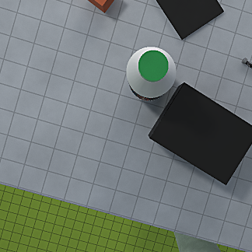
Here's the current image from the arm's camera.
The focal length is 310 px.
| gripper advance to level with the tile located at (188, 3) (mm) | 402 |
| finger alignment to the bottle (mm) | right by 4; up by 1 |
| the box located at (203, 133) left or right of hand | right |
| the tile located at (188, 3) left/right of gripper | right |
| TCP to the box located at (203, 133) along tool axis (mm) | 278 |
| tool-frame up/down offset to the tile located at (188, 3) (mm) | up by 55 |
